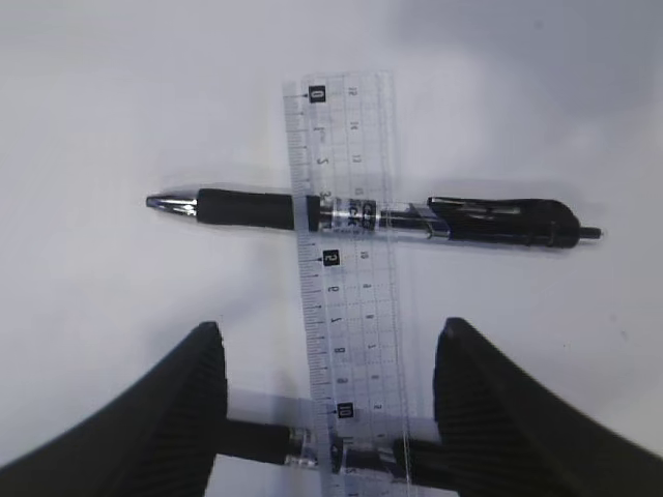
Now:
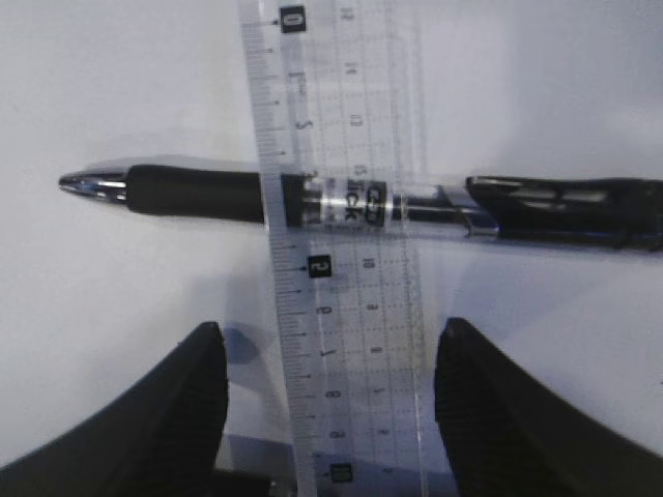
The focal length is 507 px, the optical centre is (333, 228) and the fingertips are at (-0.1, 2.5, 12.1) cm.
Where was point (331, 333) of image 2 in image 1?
[338, 305]
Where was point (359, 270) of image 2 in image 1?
[358, 260]
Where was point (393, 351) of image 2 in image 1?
[381, 317]
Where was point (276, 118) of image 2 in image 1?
[304, 157]
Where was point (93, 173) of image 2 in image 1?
[172, 194]
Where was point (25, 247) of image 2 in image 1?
[112, 250]
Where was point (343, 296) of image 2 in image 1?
[347, 278]
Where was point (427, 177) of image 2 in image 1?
[402, 197]
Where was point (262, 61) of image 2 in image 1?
[296, 120]
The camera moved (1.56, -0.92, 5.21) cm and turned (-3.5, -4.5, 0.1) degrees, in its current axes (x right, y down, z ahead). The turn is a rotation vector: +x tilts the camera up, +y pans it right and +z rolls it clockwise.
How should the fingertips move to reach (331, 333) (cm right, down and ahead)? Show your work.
Match in image 1: (338, 305)
Lens distortion: small
With the camera's turn undone = (338, 305) rotated by (3.5, 4.5, -0.1) degrees = (378, 274)
Parallax in y = 274 - 333 = -59 px
Pixels from centre = 274 - 228 = 46 px
Depth = (focal length * move down - pixels from centre * move ahead) / parallax = (507 * (-0.92) - 46 * 5.21) / (-59) = (-466.44 - 239.66) / (-59) = -706.1 / (-59) = 12.0 cm
Right of the camera = (x - centre x) * depth / focal length = (331 - 333) * 12.0 / 507 = 0.0 cm
Down from the camera = (y - centre y) * depth / focal length = (333 - 228) * 12.0 / 507 = 2.5 cm
Offset = (right, down, depth) - fingertips = (0.0, 2.5, 12.0) - (-0.1, 2.5, 12.1) = (0.1, 0.0, -0.1) cm
Is that point where the fingertips would close? yes
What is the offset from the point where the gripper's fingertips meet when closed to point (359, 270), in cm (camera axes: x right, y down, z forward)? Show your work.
Match in image 1: (358, 260)
Lens distortion: small
With the camera's turn undone = (358, 260) rotated by (3.5, 4.5, -0.1) degrees = (398, 229)
Parallax in y = 229 - 270 = -41 px
Pixels from centre = 229 - 228 = 1 px
Depth = (focal length * move down - pixels from centre * move ahead) / parallax = (507 * (-0.92) - 1 * 5.21) / (-41) = (-466.44 - 5.21) / (-41) = -471.65 / (-41) = 11.5 cm
Right of the camera = (x - centre x) * depth / focal length = (359 - 333) * 11.5 / 507 = 0.6 cm
Down from the camera = (y - centre y) * depth / focal length = (270 - 228) * 11.5 / 507 = 1.0 cm
Offset = (right, down, depth) - fingertips = (0.6, 1.0, 11.5) - (-0.1, 2.5, 12.1) = (0.7, -1.5, -0.6) cm
Is that point where the fingertips would close? maybe
